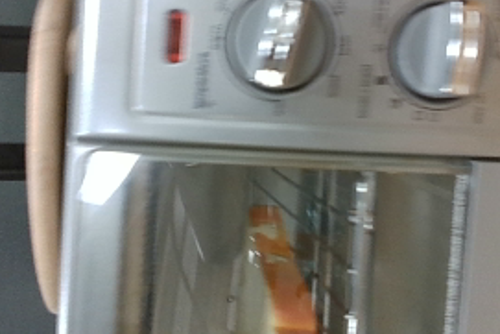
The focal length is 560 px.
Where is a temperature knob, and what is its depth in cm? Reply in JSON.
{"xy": [438, 45], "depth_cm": 20.3}
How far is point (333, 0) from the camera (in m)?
0.207
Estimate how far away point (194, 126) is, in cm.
20.9
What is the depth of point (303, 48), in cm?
19.9
